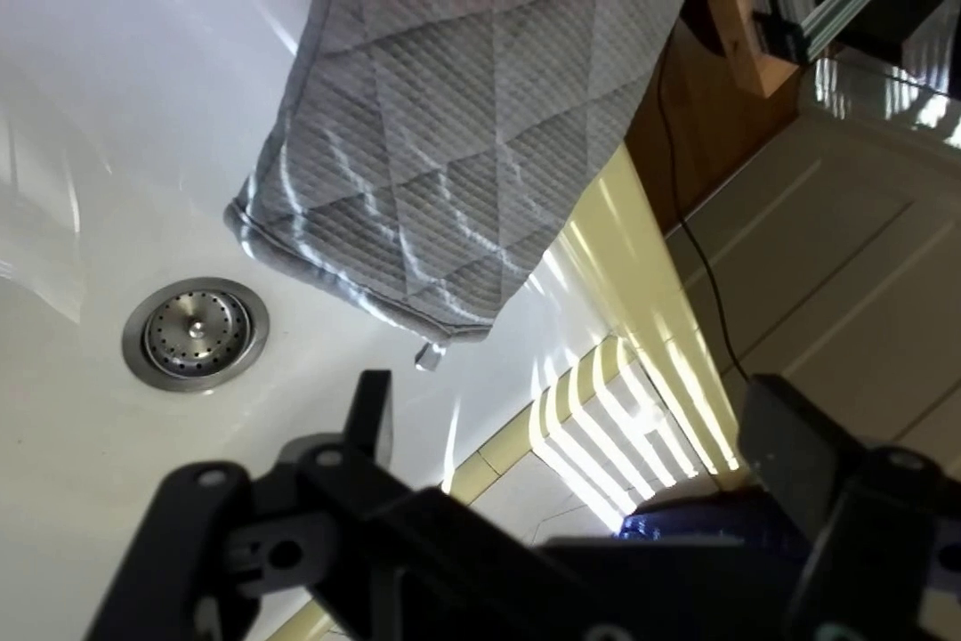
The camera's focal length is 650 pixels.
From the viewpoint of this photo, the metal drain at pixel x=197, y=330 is 20.4 inches away.
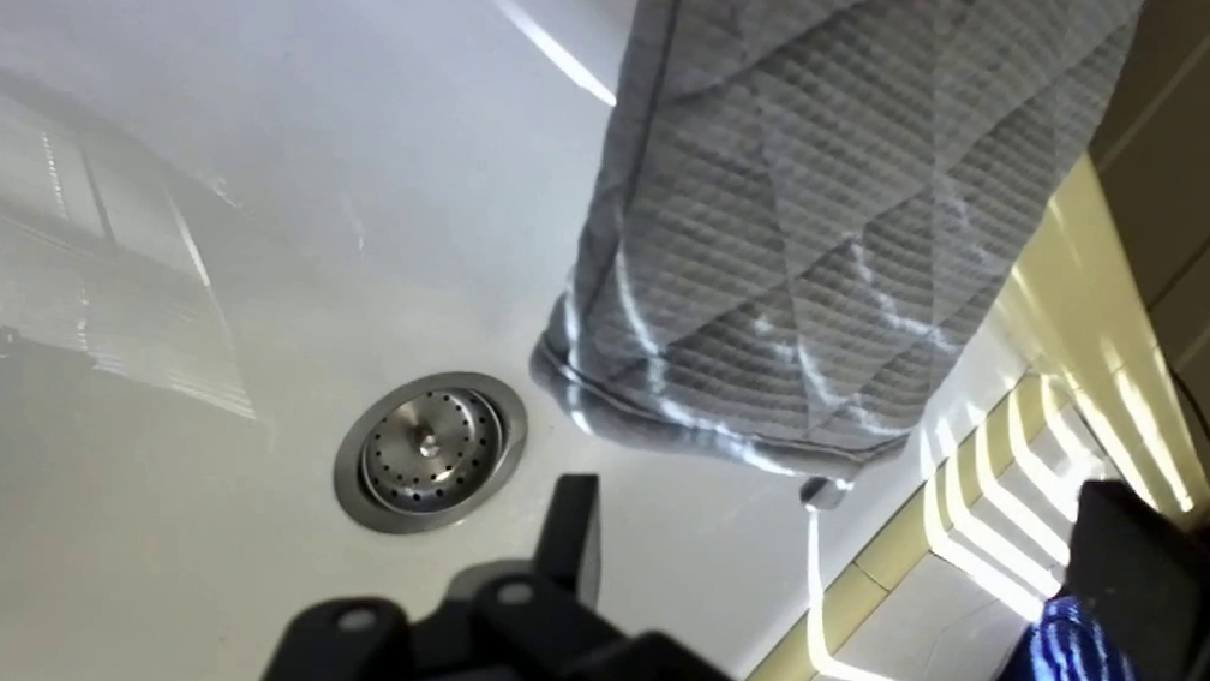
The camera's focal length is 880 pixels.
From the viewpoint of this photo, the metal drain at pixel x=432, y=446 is 19.3 inches away.
